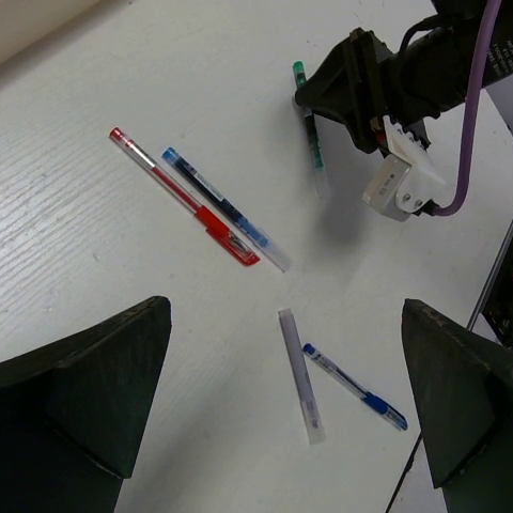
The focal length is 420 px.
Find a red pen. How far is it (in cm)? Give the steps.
Location: (219, 232)
Opposite edges: (112, 131), (254, 263)
Apparent span = sqrt((254 - 112)^2 + (263 - 131)^2) = 194 px
Physical span ≈ 14.8 cm
Distance = focal length * physical span / apparent span = 420 * 14.8 / 194 = 32.0 cm
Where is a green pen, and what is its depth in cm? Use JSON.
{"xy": [298, 68], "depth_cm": 42.3}
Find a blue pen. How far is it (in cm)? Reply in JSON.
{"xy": [372, 401], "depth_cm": 40.8}
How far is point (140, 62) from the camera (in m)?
0.33
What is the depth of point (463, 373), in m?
0.09
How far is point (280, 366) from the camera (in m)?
0.36
